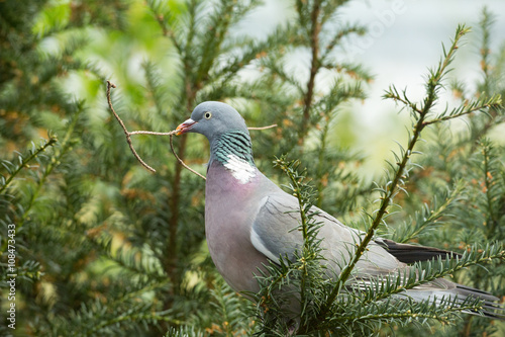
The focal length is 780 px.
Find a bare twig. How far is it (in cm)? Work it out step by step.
Pixel: (154, 134)
Edge pixels: (107, 101), (271, 128)
Size in the image = √((271 − 107)² + (128 − 101)²) = 166 px
Actual size ≈ 21.0 cm
Distance from the camera = focal length × actual size / size in the image = 780 × 21.0 / 166 = 98.7 cm
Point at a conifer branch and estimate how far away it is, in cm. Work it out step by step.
Pixel: (402, 165)
Edge pixels: (323, 317), (463, 25)
Size in the image = √((463 − 323)² + (317 − 25)²) = 324 px
Actual size ≈ 34.3 cm
Distance from the camera = focal length × actual size / size in the image = 780 × 34.3 / 324 = 82.6 cm
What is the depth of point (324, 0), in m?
1.333
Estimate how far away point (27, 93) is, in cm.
143.0
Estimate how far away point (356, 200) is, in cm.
134.7
